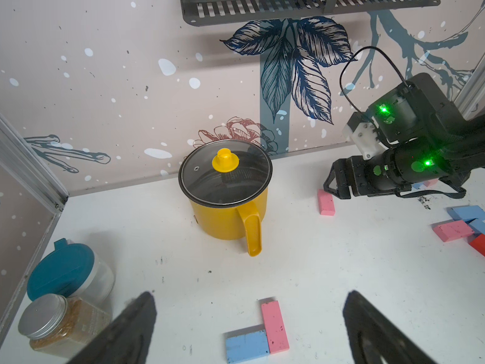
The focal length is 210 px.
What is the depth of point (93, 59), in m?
0.392
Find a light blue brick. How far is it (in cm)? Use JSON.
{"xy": [471, 212], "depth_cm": 43.8}
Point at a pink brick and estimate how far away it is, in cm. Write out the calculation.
Position in the image: (455, 230)
Edge pixels: (437, 235), (469, 226)
Size in the image = √((469 − 437)² + (235 − 226)²) = 33 px
Physical size ≈ 6.5 cm
Depth = focal length × physical size ÷ size in the image = 210 × 6.5 ÷ 33 = 41.4 cm
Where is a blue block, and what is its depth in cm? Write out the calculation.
Position in the image: (246, 346)
Edge pixels: (226, 352), (267, 342)
Size in the image = √((267 − 226)² + (352 − 342)²) = 42 px
Physical size ≈ 5.9 cm
Depth = focal length × physical size ÷ size in the image = 210 × 5.9 ÷ 42 = 29.5 cm
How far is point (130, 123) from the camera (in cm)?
48.2
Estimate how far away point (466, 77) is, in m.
0.617
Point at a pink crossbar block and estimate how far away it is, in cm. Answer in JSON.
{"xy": [271, 310], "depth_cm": 32.6}
